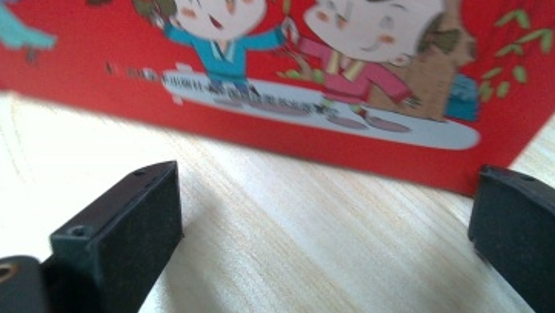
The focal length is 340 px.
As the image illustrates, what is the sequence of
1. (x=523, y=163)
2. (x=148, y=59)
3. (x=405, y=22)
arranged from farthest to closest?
(x=523, y=163), (x=148, y=59), (x=405, y=22)

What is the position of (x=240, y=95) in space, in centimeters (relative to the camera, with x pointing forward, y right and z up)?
(8.6, -0.9, 1.6)

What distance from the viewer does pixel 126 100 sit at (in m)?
0.099

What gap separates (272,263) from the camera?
0.310 feet

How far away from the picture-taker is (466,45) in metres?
0.060

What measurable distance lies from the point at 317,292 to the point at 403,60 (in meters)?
0.063

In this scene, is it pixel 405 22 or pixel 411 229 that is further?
pixel 411 229

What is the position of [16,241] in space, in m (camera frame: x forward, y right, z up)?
(0.099, -0.075, -0.025)

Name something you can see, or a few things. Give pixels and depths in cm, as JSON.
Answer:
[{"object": "red cover", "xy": [289, 52], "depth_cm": 7.2}]

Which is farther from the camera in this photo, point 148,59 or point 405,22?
point 148,59

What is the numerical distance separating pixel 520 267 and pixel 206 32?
84mm

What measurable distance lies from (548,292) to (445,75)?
0.046 metres

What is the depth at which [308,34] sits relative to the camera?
0.223 feet

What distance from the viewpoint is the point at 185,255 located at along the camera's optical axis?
0.097 m

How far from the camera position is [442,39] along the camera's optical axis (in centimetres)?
6.1

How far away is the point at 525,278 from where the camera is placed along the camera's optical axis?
0.219 ft

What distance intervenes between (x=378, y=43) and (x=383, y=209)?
2.13 inches

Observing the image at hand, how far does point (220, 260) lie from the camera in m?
0.096
